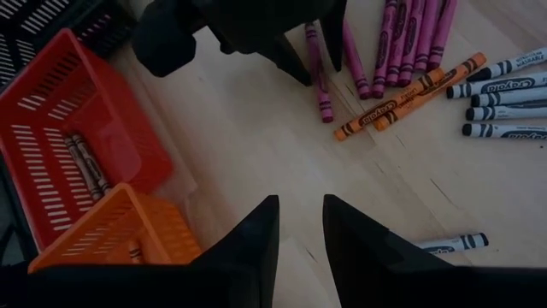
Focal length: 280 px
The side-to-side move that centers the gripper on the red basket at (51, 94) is 22.5 centimeters left.
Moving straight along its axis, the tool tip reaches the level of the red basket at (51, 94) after 17.2 centimeters.
